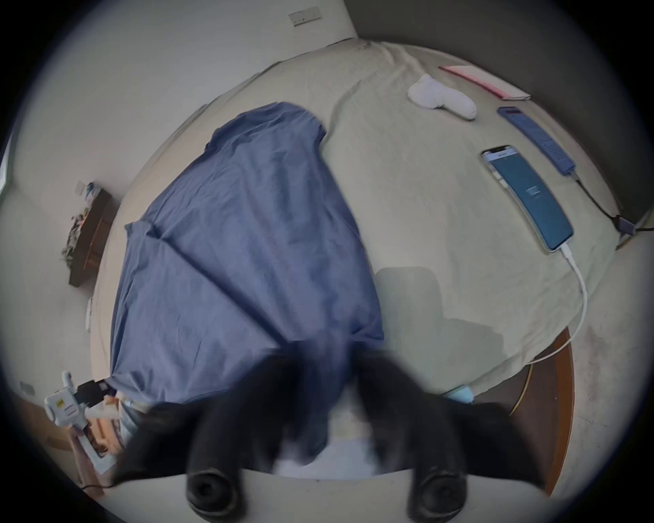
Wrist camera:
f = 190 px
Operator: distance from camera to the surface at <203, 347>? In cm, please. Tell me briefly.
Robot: Along the camera's viewing axis, the surface at <203, 347> is 18.8 centimetres out.
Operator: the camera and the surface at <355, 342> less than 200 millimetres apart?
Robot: yes
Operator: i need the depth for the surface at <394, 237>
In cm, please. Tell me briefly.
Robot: Measured from the camera, the surface at <394, 237> is 17.0 centimetres away.
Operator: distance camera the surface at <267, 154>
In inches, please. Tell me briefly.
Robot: In this image, the depth of the surface at <267, 154> is roughly 11.1 inches.
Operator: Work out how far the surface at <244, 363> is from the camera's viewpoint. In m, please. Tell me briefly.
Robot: The z-distance from the camera to the surface at <244, 363> is 0.166 metres.
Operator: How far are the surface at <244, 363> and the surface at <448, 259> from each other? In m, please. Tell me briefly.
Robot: Straight-line distance, the surface at <244, 363> to the surface at <448, 259>: 0.216 metres.
